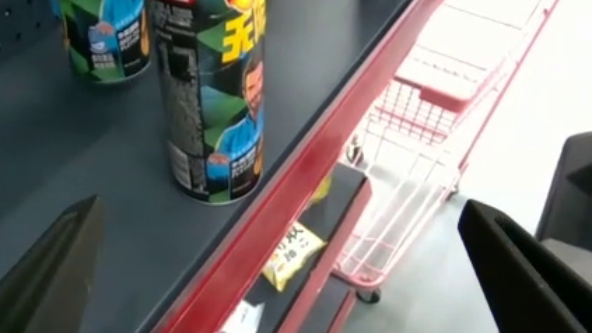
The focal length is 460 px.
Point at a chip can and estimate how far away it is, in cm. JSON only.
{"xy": [206, 7], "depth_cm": 22.9}
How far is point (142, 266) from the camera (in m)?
0.300
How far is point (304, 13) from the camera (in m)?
0.504
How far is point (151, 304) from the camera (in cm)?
28.1
